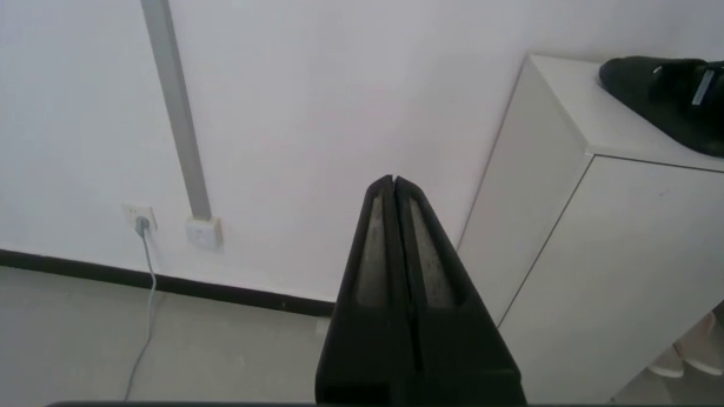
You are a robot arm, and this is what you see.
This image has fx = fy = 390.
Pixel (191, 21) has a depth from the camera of 26.7 inches.
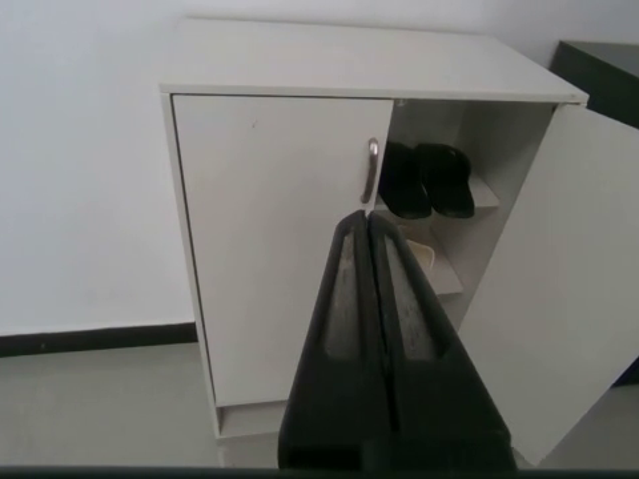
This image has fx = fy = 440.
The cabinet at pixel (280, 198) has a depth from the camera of 23.9 inches.
